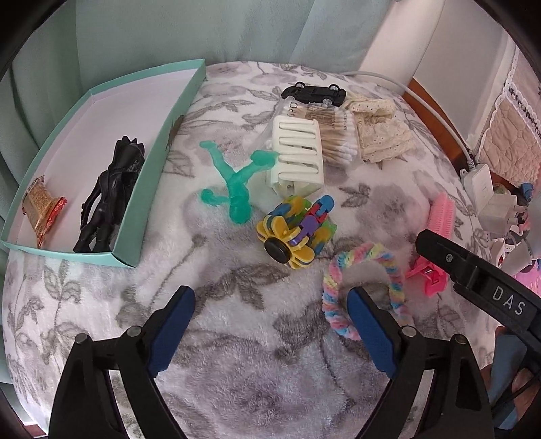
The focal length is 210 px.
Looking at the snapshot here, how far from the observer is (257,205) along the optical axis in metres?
0.148

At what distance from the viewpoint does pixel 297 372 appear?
0.336ft

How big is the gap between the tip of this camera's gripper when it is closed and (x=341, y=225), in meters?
0.069

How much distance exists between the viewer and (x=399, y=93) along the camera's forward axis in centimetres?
30.1

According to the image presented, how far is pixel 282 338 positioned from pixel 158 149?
6.37 inches

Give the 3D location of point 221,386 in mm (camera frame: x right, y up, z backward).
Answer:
(-28, -91, -95)

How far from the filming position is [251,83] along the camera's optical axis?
0.761 ft

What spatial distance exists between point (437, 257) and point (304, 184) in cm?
9.8

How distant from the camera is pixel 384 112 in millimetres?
169

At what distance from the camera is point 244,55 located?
247 mm

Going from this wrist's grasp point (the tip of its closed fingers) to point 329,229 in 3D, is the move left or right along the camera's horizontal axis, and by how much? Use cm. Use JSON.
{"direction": "right", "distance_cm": 3.7}

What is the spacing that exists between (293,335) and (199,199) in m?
0.114

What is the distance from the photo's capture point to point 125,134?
0.173 meters

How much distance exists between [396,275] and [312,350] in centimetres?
7.5

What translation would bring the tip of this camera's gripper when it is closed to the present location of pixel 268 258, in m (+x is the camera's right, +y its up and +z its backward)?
(-0.001, 0.018, -0.002)

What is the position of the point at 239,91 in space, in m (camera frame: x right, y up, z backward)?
(-0.039, 0.180, -0.219)

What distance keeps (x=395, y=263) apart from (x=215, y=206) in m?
0.128

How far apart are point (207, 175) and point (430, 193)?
22.8cm

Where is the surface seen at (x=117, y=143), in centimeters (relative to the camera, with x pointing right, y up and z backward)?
(-12.3, 7.2, -12.3)

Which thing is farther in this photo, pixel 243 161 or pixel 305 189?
pixel 243 161

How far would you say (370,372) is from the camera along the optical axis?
0.335 feet

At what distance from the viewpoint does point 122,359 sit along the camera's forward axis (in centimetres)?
5.0

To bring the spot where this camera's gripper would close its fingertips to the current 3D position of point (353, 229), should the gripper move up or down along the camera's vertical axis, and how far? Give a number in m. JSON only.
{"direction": "up", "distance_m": 0.037}

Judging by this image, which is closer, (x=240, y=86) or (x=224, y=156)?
(x=224, y=156)

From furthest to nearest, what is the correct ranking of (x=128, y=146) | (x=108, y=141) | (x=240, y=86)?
(x=240, y=86) → (x=108, y=141) → (x=128, y=146)

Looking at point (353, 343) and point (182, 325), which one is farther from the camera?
point (353, 343)

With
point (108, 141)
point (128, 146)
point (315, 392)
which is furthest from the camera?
point (108, 141)
